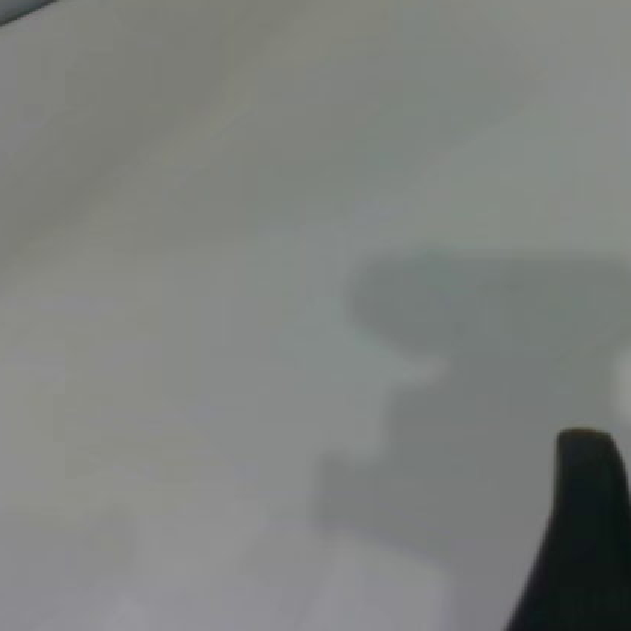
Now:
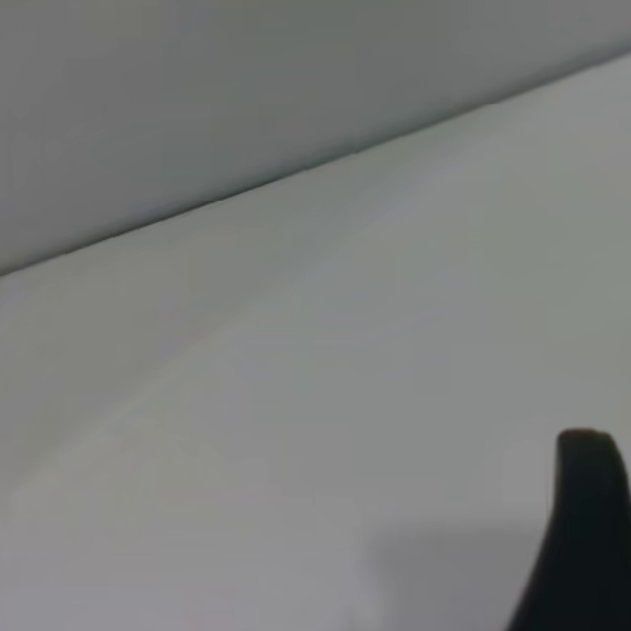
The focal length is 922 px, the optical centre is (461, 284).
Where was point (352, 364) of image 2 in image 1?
[282, 298]
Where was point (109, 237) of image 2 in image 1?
out of view
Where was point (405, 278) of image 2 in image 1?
[364, 137]
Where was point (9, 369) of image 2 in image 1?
out of view
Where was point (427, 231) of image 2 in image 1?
[398, 47]
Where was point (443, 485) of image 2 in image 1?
[455, 502]
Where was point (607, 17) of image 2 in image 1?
out of view
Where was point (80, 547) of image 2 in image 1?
out of view
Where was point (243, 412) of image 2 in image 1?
[101, 391]
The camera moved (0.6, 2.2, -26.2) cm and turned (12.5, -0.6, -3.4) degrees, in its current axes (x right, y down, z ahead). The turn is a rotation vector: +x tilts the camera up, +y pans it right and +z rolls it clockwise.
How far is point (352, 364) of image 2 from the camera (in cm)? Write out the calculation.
Match in image 1: (282, 298)
Lens distortion: small
Corrected for the turn = (282, 298) rotated by (-12.5, 0.6, 3.4) degrees = (281, 492)
Parallax in y = 492 − 364 = 128 px
Pixels from centre = 492 − 284 = 208 px
Depth = (focal length × move down − pixels from centre × move ahead) / parallax = (922 × 2.2 − 208 × (-26.2)) / 128 = (2028.4 − (-5449.6)) / 128 = 7478 / 128 = 58.4 cm
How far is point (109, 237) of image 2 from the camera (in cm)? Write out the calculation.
Match in image 1: out of view, so can't triangulate
Estimated depth ≈ 66.5 cm
